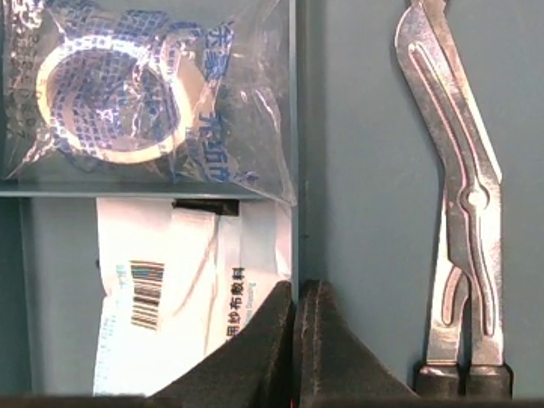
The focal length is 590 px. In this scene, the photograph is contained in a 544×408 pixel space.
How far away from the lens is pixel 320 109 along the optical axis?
0.479 ft

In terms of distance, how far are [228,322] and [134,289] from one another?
2.5cm

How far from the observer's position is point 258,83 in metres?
0.135

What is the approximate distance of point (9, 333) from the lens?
15.9 cm

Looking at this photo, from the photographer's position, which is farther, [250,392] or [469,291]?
[469,291]

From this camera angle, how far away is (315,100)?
146 mm

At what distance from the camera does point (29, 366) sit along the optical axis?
169 millimetres

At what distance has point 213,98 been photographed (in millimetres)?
136

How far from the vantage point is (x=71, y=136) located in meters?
0.145

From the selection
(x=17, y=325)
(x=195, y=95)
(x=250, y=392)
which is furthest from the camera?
(x=17, y=325)

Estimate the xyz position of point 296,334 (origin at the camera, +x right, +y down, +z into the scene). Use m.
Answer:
(0.005, 0.024, 0.107)

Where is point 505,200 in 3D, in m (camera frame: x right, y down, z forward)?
(0.059, -0.001, 0.144)

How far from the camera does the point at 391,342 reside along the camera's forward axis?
15.3 cm

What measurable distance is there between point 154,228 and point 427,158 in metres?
0.070

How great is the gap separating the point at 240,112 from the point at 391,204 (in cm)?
4.4

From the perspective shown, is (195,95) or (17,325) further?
(17,325)

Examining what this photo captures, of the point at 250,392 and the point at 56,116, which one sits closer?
the point at 250,392

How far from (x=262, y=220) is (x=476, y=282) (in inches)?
2.22

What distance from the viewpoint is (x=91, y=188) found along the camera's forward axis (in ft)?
0.465

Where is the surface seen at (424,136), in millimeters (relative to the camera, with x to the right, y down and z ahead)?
(38, -17, 145)

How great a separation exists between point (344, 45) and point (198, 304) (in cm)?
7.4

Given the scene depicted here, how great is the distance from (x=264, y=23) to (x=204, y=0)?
0.063ft

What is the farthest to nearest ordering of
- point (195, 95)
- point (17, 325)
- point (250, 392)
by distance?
point (17, 325) → point (195, 95) → point (250, 392)
